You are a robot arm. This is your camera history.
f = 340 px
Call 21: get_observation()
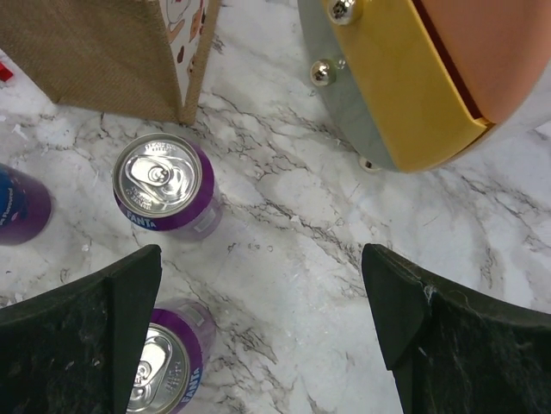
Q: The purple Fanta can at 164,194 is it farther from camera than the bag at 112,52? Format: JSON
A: {"value": false}
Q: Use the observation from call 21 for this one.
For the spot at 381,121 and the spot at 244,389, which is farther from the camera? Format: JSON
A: {"value": "spot at 244,389"}
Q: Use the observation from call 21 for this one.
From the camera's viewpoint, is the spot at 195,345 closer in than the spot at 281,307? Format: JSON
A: {"value": true}
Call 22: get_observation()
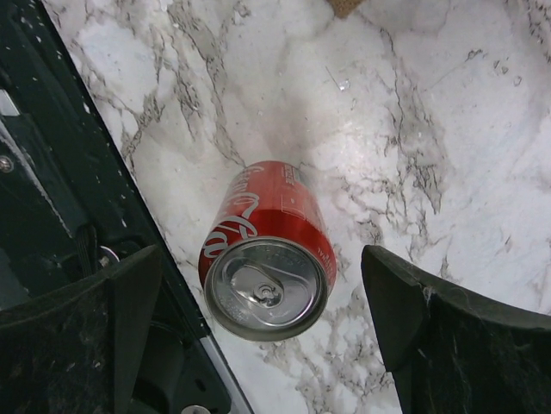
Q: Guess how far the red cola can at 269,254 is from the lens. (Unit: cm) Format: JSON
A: {"value_cm": 14.0}
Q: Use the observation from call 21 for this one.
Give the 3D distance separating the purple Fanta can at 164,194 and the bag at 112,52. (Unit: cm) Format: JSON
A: {"value_cm": 13.6}
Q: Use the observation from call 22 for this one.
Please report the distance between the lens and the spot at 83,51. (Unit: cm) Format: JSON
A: {"value_cm": 21.7}
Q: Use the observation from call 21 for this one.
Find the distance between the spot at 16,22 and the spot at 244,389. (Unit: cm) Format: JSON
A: {"value_cm": 33.2}
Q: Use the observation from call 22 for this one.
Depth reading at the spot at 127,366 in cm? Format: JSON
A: {"value_cm": 11.1}
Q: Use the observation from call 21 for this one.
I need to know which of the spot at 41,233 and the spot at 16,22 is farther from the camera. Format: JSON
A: {"value": "spot at 41,233"}
